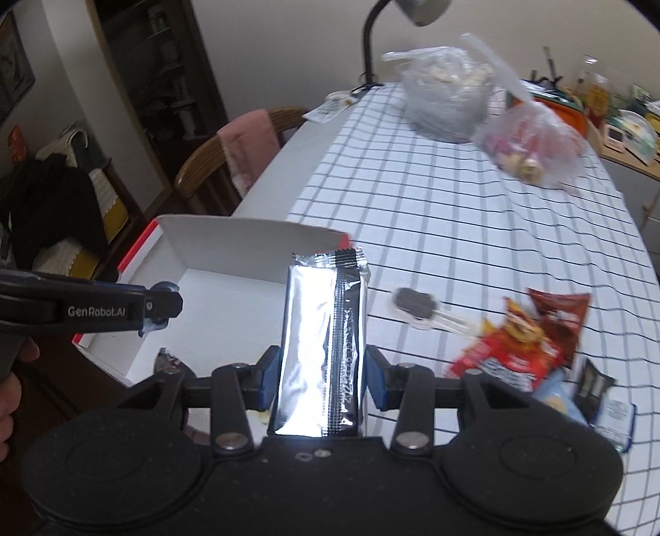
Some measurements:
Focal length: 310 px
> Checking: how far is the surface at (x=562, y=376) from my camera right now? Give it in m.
About 0.238 metres.
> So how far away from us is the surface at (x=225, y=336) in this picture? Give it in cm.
About 37.3 centimetres.
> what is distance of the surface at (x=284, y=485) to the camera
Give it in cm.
About 4.5 centimetres.
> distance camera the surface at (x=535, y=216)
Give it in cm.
About 41.8 centimetres.
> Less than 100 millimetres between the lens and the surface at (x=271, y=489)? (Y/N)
Y.
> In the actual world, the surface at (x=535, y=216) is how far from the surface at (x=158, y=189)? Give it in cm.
About 226.4 centimetres.
